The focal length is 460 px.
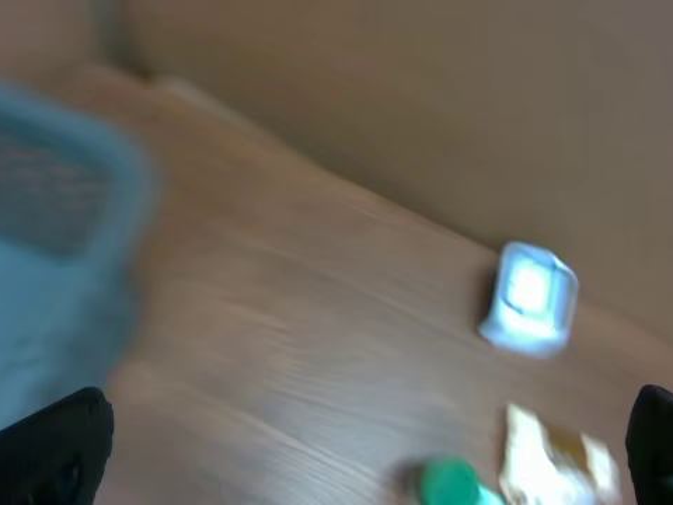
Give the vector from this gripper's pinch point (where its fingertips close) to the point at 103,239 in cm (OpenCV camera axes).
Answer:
(-16.4, -4.3, 22.5)

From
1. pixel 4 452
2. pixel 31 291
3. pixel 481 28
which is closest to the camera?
pixel 4 452

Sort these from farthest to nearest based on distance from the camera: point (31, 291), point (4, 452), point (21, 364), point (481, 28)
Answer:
point (31, 291), point (481, 28), point (21, 364), point (4, 452)

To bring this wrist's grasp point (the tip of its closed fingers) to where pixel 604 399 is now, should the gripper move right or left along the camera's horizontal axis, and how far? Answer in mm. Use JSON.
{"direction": "right", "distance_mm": 46}

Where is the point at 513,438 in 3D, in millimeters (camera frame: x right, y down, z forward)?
(228, 239, 572)

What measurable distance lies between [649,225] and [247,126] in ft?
1.951

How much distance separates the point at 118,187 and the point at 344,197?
0.413 m

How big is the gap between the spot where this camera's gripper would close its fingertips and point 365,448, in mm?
499

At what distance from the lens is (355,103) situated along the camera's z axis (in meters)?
0.615

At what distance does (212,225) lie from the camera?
2.111 ft

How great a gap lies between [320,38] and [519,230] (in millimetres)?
390

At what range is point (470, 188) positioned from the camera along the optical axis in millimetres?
645

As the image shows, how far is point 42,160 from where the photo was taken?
1.295 ft

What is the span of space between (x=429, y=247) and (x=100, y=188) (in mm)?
467

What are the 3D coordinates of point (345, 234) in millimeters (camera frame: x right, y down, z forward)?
(14, -26, 680)

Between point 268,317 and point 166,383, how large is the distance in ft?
0.470

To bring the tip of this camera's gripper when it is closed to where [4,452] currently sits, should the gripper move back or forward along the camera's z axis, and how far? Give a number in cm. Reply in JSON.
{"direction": "back", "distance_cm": 2.5}

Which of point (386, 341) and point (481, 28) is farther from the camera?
point (386, 341)

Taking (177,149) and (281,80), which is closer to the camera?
(281,80)

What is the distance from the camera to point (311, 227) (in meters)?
0.674

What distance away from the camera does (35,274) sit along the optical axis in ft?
1.764

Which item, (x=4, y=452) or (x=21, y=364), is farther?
(x=21, y=364)

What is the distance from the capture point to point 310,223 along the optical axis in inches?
26.67

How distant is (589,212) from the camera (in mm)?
590

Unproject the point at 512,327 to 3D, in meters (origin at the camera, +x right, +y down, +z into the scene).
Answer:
(0.237, 0.101, 0.603)

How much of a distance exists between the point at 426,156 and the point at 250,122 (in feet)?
0.960

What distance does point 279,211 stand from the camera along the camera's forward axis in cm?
67.7
